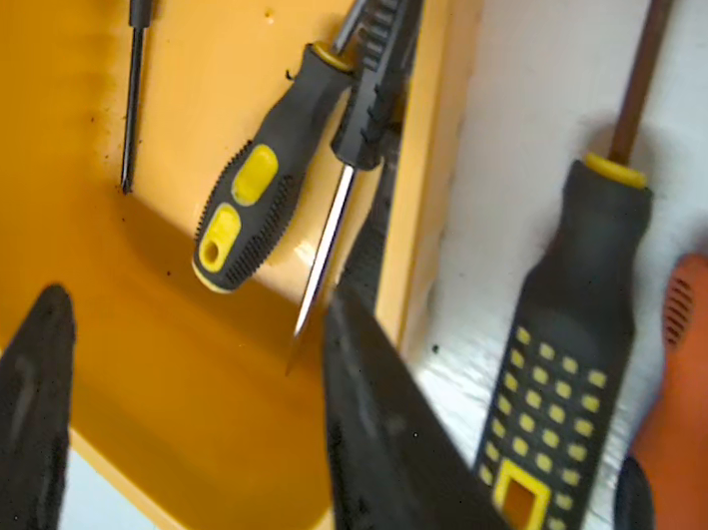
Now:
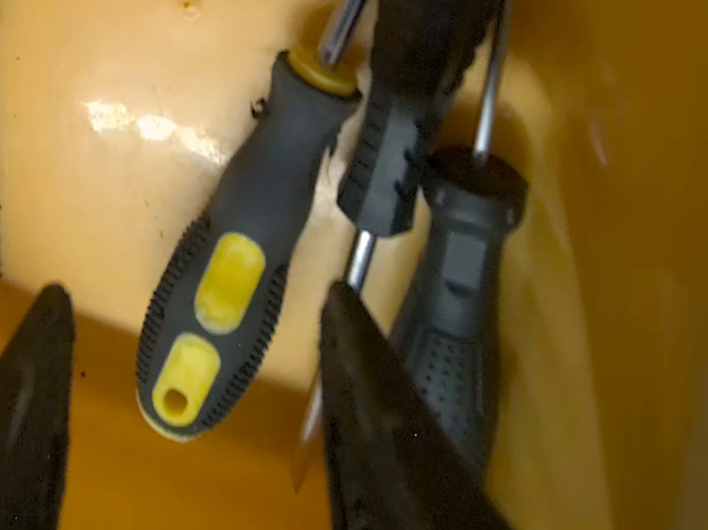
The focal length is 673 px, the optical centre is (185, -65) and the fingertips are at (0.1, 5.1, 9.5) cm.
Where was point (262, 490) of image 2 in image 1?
[263, 370]
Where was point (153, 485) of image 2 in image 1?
[184, 345]
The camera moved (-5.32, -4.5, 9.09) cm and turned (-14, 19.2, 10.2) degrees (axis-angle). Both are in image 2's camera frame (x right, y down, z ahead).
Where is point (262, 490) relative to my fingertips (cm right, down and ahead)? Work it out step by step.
Same point in image 1: (263, 370)
Lens distortion: small
Without the rotation = (263, 370) rotated by (14, -19.2, -10.2) degrees = (94, 166)
Shift in y = 166 - 490 = -324 px
Pixels from centre = 166 - (-65) = 231 px
Depth = (focal length * move down - pixels from centre * move ahead) / shift = (673 * (-4.5) - 231 * 9.09) / (-324) = (-3028.5 - 2099.79) / (-324) = -5128.29 / (-324) = 15.8 cm
Right of the camera: about 1.8 cm
Down from the camera: about 12.2 cm
Offset = (right, down, depth) - fingertips = (1.8, 12.2, 15.8) - (0.1, 5.1, 9.5) = (1.7, 7.1, 6.3) cm
Would the fingertips close on that exact spot? no
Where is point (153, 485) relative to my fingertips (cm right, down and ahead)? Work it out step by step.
Same point in image 1: (184, 345)
Lens distortion: small
Without the rotation = (184, 345) rotated by (14, -19.2, -10.2) degrees = (19, 170)
Shift in y = 170 - 485 = -315 px
Pixels from centre = 170 - (-65) = 235 px
Depth = (focal length * move down - pixels from centre * move ahead) / shift = (673 * (-4.5) - 235 * 9.09) / (-315) = (-3028.5 - 2136.15) / (-315) = -5164.65 / (-315) = 16.4 cm
Right of the camera: about -0.8 cm
Down from the camera: about 12.6 cm
Offset = (right, down, depth) - fingertips = (-0.8, 12.6, 16.4) - (0.1, 5.1, 9.5) = (-0.9, 7.5, 6.9) cm
Would the fingertips close on that exact spot? no
